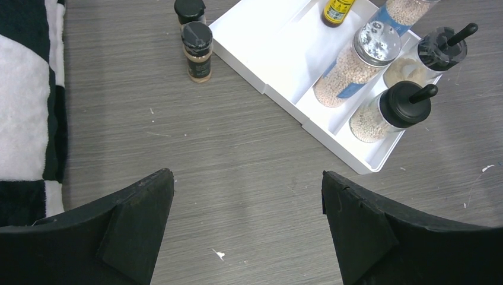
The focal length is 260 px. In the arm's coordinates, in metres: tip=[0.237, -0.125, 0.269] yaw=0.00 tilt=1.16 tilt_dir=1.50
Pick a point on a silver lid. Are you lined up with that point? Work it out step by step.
Silver lid: at (376, 40)
Where the gripper would land if lowered straight down: (225, 202)
Offset right in the picture ≈ 0.169 m
Offset up in the picture ≈ 0.181 m
Picture right, in the arm's axes = (cos(yaw), sin(yaw)) = (cos(0.00), sin(0.00)) = (1.000, 0.000)
Picture up, in the arm's axes = (-sin(yaw), cos(yaw)) = (0.000, 1.000)
Move = offset right * picture right + offset up * picture up = 0.169 * (1.000, 0.000) + 0.181 * (0.000, 1.000) = (0.169, 0.181) m
Goal = tip + move = (0.237, -0.125) + (0.169, 0.181) = (0.406, 0.056) m
Length of the move = sqrt(0.169^2 + 0.181^2) = 0.248 m
Lined up (within 0.02 m)? 0.248 >= 0.02, so no
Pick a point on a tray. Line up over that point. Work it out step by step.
Tray: at (280, 47)
Where the gripper would land if lowered straight down: (225, 202)
Offset right in the picture ≈ 0.092 m
Offset up in the picture ≈ 0.272 m
Picture right, in the arm's axes = (cos(yaw), sin(yaw)) = (cos(0.00), sin(0.00)) = (1.000, 0.000)
Picture up, in the arm's axes = (-sin(yaw), cos(yaw)) = (0.000, 1.000)
Move = offset right * picture right + offset up * picture up = 0.092 * (1.000, 0.000) + 0.272 * (0.000, 1.000) = (0.092, 0.272) m
Goal = tip + move = (0.237, -0.125) + (0.092, 0.272) = (0.329, 0.147) m
Length of the move = sqrt(0.092^2 + 0.272^2) = 0.287 m
Lined up before moving (within 0.02 m)? 0.287 >= 0.02, so no
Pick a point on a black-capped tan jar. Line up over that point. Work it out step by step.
Black-capped tan jar: at (196, 32)
Where the gripper would land if lowered straight down: (225, 202)
Offset right in the picture ≈ -0.048 m
Offset up in the picture ≈ 0.208 m
Picture right, in the arm's axes = (cos(yaw), sin(yaw)) = (cos(0.00), sin(0.00)) = (1.000, 0.000)
Picture up, in the arm's axes = (-sin(yaw), cos(yaw)) = (0.000, 1.000)
Move = offset right * picture right + offset up * picture up = -0.048 * (1.000, 0.000) + 0.208 * (0.000, 1.000) = (-0.048, 0.208) m
Goal = tip + move = (0.237, -0.125) + (-0.048, 0.208) = (0.189, 0.083) m
Length of the move = sqrt((-0.048)^2 + 0.208^2) = 0.213 m
Lined up before moving (within 0.02 m)? 0.213 >= 0.02, so no
